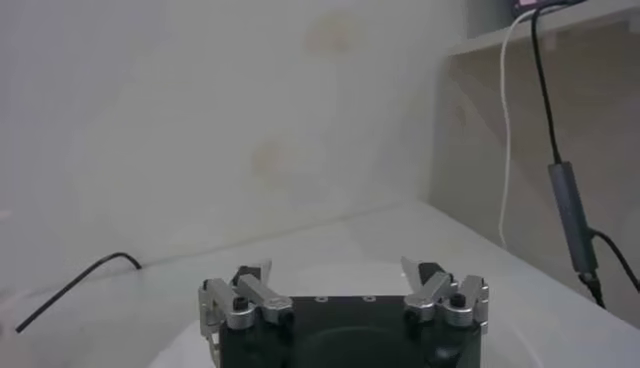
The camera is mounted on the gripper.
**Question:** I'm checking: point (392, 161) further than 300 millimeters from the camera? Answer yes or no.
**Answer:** yes

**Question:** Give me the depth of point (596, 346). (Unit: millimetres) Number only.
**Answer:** 256

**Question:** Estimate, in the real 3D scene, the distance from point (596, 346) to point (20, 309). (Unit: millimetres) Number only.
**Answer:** 702

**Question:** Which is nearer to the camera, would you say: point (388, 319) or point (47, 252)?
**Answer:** point (388, 319)

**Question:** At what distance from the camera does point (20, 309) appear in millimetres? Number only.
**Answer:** 488

